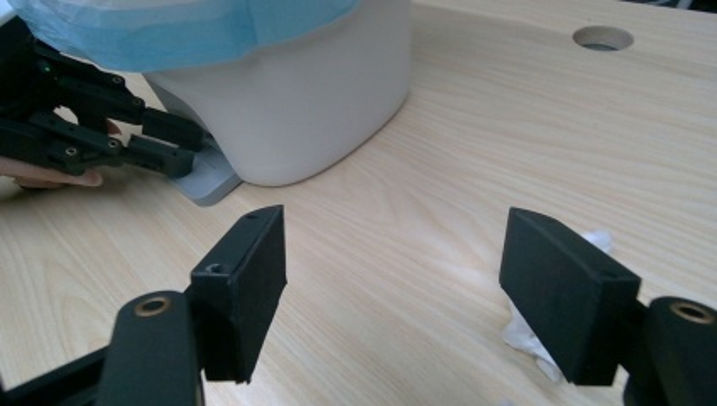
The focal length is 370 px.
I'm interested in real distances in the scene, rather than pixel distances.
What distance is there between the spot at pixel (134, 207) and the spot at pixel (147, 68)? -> Somewhere around 13.9 centimetres.
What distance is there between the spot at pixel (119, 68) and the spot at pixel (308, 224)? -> Somewhere around 12.9 centimetres.
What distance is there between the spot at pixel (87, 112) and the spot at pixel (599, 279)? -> Somewhere around 31.0 centimetres.
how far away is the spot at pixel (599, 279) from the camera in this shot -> Close to 6.6 centimetres.
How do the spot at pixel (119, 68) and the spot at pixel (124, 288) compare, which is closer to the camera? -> The spot at pixel (119, 68).
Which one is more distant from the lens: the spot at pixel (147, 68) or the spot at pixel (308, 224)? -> The spot at pixel (308, 224).
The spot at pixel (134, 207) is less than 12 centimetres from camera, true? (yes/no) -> No
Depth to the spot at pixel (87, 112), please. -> The camera is 25.5 centimetres from the spot at pixel (87, 112).
